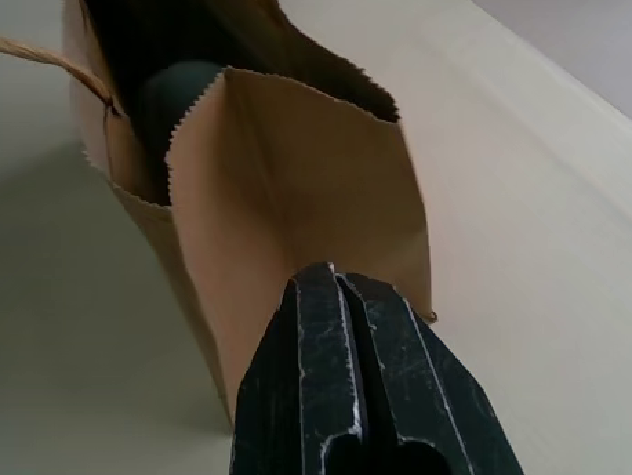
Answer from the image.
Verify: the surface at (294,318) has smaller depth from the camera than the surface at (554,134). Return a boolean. true
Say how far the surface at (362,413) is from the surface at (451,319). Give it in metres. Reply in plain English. In the real scene, the surface at (362,413) and the surface at (451,319) are separated by 0.198 m, point to point.
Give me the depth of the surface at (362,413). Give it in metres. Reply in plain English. The distance between the lens and the surface at (362,413) is 0.061 m.
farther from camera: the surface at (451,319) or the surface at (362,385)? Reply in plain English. Between the surface at (362,385) and the surface at (451,319), the one that lies farther from the camera is the surface at (451,319).
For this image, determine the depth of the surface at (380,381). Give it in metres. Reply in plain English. The surface at (380,381) lies at roughly 0.064 m from the camera.
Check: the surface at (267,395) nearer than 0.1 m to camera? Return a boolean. true
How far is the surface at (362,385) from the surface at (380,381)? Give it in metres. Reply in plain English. The direct distance between the surface at (362,385) and the surface at (380,381) works out to 0.003 m.
